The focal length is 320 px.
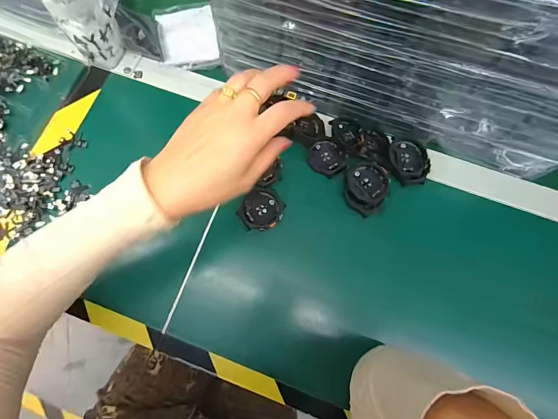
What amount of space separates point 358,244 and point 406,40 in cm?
63.9

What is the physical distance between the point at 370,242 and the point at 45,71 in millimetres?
769

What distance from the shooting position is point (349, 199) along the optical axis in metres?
0.392

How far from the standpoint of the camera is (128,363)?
48.7cm

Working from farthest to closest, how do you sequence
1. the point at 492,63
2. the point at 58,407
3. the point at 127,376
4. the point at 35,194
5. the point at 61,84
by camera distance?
the point at 58,407, the point at 127,376, the point at 61,84, the point at 35,194, the point at 492,63

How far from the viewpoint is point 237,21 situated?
0.364 metres

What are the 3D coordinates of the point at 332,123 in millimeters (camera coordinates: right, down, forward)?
(67, -109, 411)

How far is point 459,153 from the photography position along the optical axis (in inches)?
16.57

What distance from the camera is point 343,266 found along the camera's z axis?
0.934 metres

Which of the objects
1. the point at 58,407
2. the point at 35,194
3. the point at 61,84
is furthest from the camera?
the point at 58,407

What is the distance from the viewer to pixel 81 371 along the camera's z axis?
1.025m

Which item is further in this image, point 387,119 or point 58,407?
point 58,407

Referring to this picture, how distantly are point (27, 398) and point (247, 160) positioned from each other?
1134mm

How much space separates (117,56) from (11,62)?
14.3 centimetres

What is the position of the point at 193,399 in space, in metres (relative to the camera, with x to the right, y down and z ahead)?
(-0.127, 0.281, 0.468)

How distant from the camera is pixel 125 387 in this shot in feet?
1.522

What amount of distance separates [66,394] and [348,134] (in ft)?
3.851

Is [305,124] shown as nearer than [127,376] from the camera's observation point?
Yes

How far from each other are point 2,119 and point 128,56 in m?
0.183

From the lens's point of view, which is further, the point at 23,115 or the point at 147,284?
the point at 147,284

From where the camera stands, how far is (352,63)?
1.195 ft

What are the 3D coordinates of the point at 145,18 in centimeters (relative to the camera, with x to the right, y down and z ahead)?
(-19.4, -27.7, 45.3)

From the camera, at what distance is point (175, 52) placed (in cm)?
45.8
